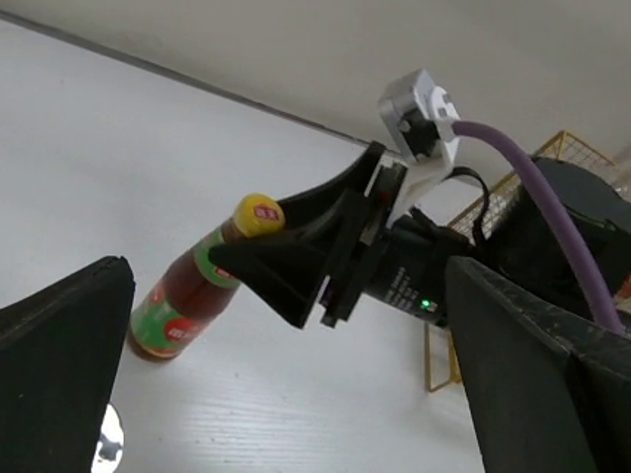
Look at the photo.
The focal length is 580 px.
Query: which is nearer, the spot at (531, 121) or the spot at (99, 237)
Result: The spot at (99, 237).
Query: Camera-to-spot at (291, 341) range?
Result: Roughly 57.0 cm.
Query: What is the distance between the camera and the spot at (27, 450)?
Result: Roughly 9.5 cm.
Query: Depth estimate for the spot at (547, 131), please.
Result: Roughly 89.7 cm.
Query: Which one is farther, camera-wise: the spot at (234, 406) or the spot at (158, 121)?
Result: The spot at (158, 121).
